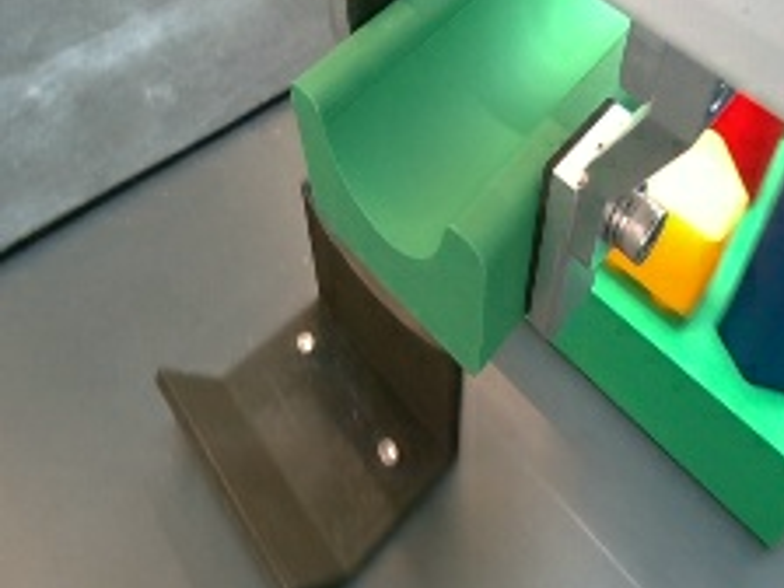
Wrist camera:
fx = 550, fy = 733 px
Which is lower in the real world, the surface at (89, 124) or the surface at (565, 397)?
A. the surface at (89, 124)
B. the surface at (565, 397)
B. the surface at (565, 397)

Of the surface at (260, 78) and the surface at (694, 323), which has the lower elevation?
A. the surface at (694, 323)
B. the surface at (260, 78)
B. the surface at (260, 78)

